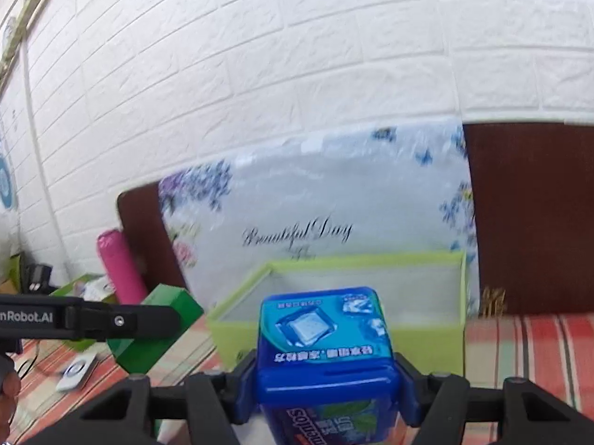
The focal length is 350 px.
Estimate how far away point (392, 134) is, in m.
0.378
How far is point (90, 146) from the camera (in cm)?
59.9
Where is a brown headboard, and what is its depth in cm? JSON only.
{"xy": [551, 186], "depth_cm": 32.8}
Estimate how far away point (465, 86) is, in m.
0.339
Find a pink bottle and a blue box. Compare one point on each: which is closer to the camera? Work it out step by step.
Pink bottle: pixel (114, 252), depth: about 57.6 cm
Blue box: pixel (327, 376), depth: about 11.0 cm
Depths: 11.0 < 57.6
Closer: blue box
